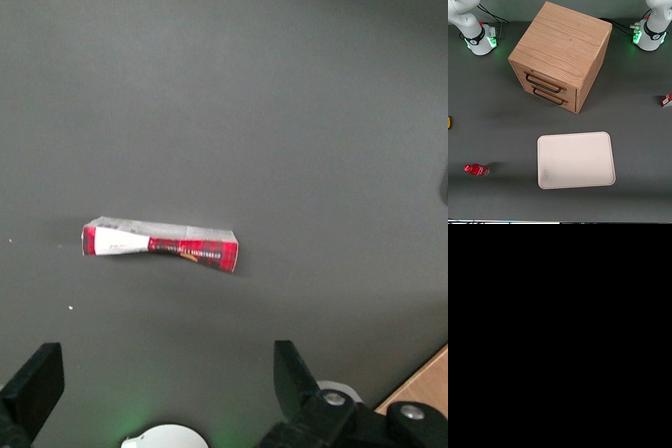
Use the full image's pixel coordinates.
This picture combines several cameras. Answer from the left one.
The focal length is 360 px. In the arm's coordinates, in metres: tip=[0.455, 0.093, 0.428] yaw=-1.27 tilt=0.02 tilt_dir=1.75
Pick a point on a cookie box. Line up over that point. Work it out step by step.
Cookie box: pixel (161, 246)
Going straight down, the gripper lands at: (189, 217)
Error right in the image ~ -0.034 m
Error up in the image ~ -0.022 m
Image right, in the arm's axes = (cos(yaw), sin(yaw)) = (cos(-1.27), sin(-1.27)) = (0.296, -0.955)
Image up, in the arm's axes = (-sin(yaw), cos(yaw)) = (0.955, 0.296)
Move = error right * image right + error up * image up = -0.034 * (0.296, -0.955) + (-0.022) * (0.955, 0.296) = (-0.031, 0.026) m
Goal = tip + move = (0.455, 0.093) + (-0.031, 0.026) = (0.424, 0.119) m
Distance to move = sqrt((-0.031)**2 + 0.026**2) = 0.040 m
Already lined up (within 0.02 m)? 0.040 >= 0.02, so no
